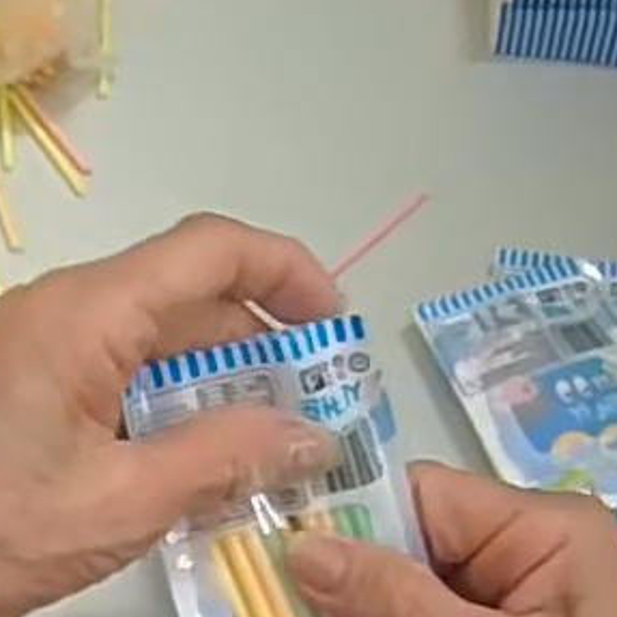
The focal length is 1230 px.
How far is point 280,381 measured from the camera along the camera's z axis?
0.288 metres

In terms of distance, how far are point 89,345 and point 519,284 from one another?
0.248 meters

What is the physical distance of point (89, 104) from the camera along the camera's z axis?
524 millimetres

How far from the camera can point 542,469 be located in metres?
0.409

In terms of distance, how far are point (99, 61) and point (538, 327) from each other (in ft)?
0.737

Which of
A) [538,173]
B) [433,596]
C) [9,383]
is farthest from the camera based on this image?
[538,173]

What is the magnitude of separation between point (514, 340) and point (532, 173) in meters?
0.098

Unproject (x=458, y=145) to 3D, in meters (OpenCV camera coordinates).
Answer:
(0.063, -0.068, 0.521)

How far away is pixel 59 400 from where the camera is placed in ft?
0.799

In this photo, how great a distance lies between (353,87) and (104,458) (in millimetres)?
325

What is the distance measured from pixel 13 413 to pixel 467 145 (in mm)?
320

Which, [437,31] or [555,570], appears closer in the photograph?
[555,570]

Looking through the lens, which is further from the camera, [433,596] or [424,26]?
[424,26]

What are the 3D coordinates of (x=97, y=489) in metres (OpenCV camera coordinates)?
(-0.043, 0.037, 0.246)

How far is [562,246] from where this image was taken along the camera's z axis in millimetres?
488

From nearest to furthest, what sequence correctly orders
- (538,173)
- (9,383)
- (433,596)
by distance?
(9,383)
(433,596)
(538,173)

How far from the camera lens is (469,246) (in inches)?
19.19

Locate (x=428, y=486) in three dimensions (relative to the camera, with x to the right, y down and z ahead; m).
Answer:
(0.029, 0.044, 0.299)

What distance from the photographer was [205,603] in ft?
0.951

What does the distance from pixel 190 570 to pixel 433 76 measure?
31.3 centimetres

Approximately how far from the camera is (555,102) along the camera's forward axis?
1.761 ft

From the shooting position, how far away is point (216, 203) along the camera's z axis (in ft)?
1.640

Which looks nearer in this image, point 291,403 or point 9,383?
point 9,383
